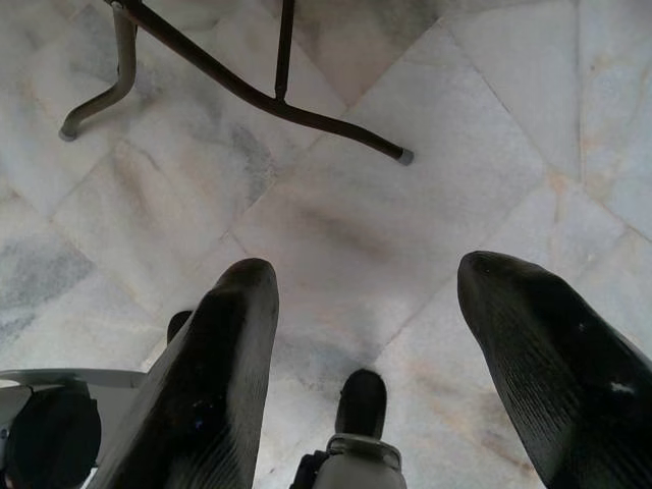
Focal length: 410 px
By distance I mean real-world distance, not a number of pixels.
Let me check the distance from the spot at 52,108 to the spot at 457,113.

About 75.6cm

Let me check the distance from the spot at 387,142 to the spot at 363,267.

About 20.4cm

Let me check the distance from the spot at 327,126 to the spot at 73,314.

About 52.8cm

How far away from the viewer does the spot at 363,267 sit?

About 67.5cm

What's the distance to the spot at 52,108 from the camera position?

About 78.7cm

